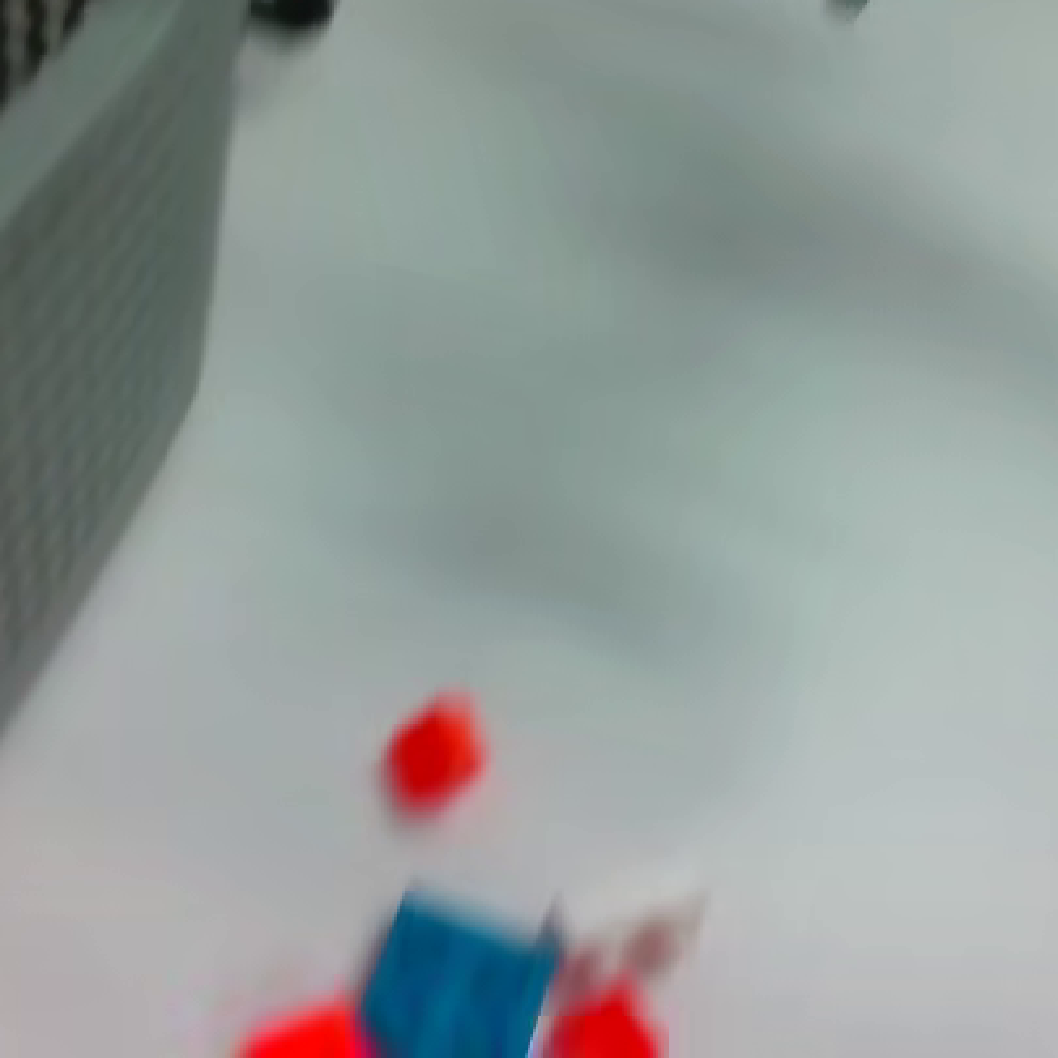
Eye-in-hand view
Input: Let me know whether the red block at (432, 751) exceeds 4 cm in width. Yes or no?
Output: no
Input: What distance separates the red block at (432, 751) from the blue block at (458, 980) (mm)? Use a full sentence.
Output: A string stretched from the red block at (432, 751) to the blue block at (458, 980) would measure 47 mm.
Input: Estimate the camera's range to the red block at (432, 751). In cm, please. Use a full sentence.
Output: The camera is separated from the red block at (432, 751) by 32.5 cm.
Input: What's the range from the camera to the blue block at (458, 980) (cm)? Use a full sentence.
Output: Measured from the camera, the blue block at (458, 980) is 29.7 cm away.
